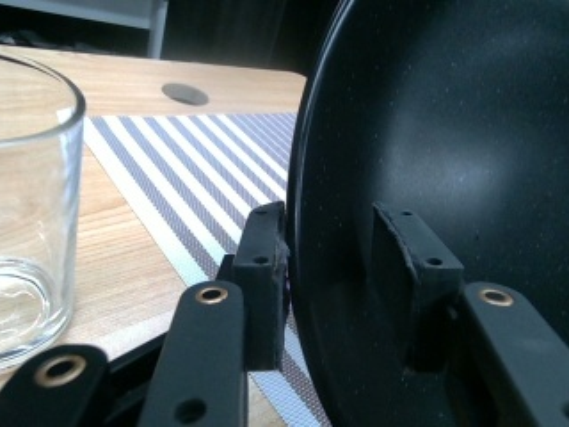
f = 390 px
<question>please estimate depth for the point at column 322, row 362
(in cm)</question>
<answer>11.2 centimeters</answer>
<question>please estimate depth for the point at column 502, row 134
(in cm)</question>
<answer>14.4 centimeters</answer>
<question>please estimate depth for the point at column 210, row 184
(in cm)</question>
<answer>30.4 centimeters</answer>
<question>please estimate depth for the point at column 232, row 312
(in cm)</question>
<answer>6.5 centimeters</answer>
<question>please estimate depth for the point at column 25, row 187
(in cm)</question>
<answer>11.3 centimeters</answer>
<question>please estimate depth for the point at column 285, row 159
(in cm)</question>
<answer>37.8 centimeters</answer>
